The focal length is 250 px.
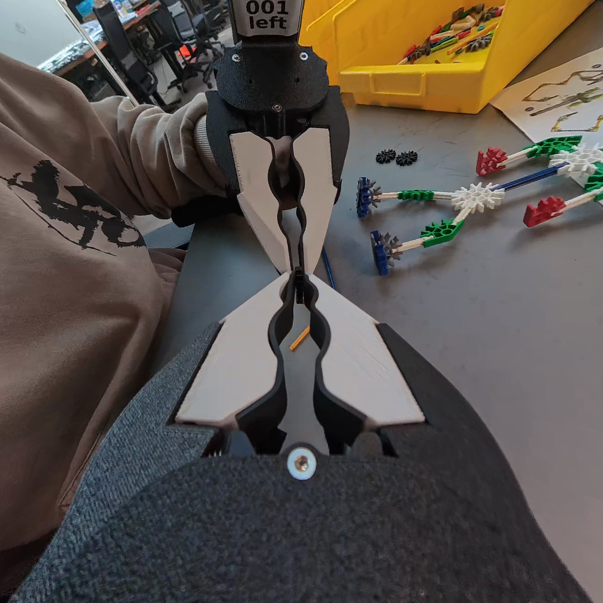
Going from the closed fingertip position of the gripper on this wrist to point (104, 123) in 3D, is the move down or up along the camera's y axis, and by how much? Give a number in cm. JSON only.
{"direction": "up", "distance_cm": 20.5}

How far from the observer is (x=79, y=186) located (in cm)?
27.6

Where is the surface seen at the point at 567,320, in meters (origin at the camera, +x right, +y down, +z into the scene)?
(0.169, 0.012, 0.161)

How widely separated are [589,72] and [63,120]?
56.4 cm

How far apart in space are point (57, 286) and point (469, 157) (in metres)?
0.408

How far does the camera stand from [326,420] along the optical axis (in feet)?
0.243

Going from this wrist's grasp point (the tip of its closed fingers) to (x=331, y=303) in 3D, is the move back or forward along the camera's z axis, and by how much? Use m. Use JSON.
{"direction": "back", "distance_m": 0.044}

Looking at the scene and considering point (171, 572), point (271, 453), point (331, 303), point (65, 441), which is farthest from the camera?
point (65, 441)

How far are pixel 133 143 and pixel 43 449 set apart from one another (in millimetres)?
328

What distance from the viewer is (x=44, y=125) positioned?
26.9 cm

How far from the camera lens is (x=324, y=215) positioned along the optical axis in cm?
15.8

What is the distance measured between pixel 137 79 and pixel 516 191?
12.941 feet

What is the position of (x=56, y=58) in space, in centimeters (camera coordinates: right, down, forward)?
(-211.7, -210.1, 218.8)

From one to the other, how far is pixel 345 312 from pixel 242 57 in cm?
18.2

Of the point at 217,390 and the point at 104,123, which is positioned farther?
the point at 104,123

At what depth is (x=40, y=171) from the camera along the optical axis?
0.820 feet

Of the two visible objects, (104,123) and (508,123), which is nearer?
(508,123)

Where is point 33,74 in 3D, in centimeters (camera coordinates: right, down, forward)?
(-28.1, -23.8, 26.5)

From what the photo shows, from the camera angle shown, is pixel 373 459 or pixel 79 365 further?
pixel 79 365

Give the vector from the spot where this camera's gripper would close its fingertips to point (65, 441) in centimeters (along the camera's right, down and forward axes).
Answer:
(-19.4, 12.9, 5.5)

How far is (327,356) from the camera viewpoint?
0.270 ft

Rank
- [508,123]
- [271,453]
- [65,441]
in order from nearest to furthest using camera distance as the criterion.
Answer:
1. [271,453]
2. [65,441]
3. [508,123]

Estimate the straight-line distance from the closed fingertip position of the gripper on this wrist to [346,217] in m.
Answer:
0.156

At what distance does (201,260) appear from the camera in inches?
12.95

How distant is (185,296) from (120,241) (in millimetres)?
90

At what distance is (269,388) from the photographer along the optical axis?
71 millimetres

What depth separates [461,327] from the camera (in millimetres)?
180
